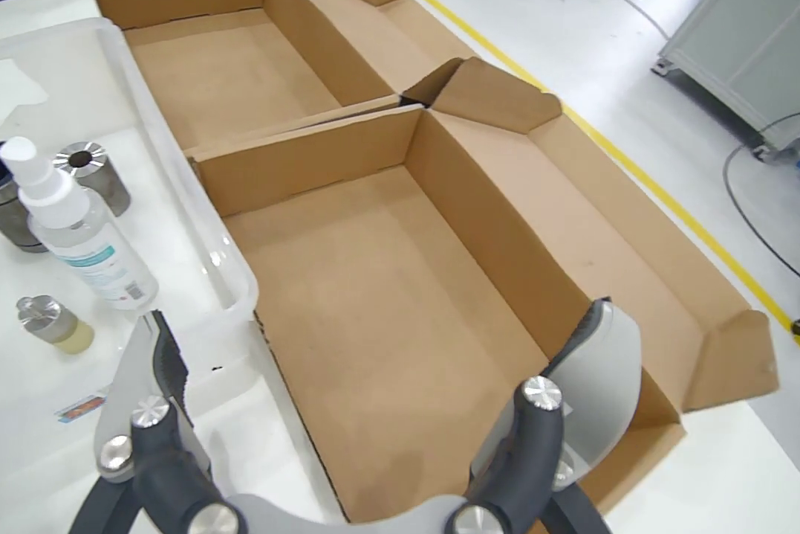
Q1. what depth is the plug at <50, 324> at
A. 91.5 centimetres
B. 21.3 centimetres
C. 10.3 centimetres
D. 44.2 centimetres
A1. B

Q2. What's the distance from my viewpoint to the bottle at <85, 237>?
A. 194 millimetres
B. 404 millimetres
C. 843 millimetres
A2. A

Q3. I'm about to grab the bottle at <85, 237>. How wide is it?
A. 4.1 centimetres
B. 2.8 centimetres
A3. A

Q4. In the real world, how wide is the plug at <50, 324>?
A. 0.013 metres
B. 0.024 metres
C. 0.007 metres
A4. B

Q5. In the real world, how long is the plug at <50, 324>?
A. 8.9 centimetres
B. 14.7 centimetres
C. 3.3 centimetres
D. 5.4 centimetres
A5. D

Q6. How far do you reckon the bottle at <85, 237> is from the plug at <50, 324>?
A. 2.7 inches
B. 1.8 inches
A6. A

